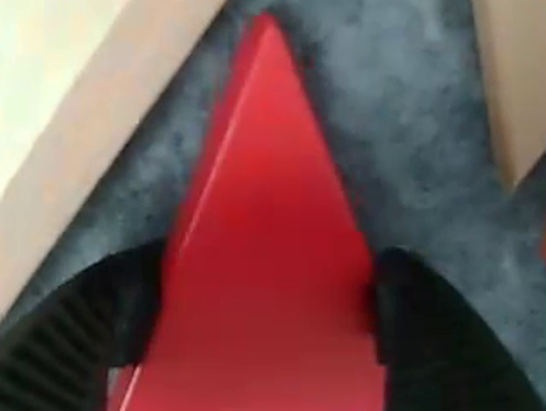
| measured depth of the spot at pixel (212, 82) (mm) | 108 |
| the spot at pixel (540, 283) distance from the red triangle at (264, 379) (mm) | 46 |
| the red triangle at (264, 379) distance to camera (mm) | 123 |
